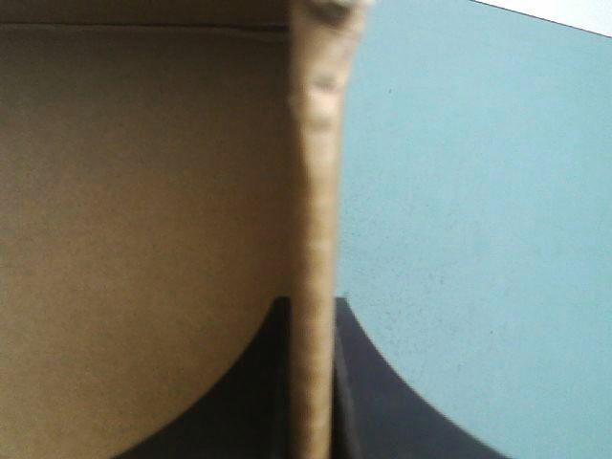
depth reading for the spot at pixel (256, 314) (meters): 0.160
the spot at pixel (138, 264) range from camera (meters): 0.153
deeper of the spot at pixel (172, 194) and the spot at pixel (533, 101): spot at pixel (533, 101)
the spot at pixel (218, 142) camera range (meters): 0.148
